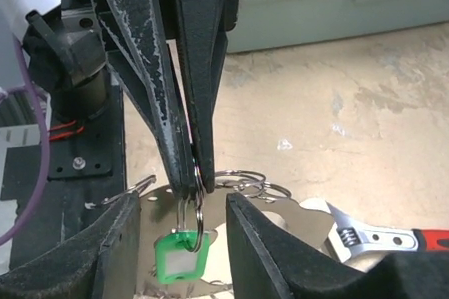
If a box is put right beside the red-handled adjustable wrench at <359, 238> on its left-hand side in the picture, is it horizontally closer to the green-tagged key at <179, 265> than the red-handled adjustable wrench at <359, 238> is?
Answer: yes
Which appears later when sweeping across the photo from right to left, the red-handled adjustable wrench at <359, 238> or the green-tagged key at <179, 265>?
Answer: the green-tagged key
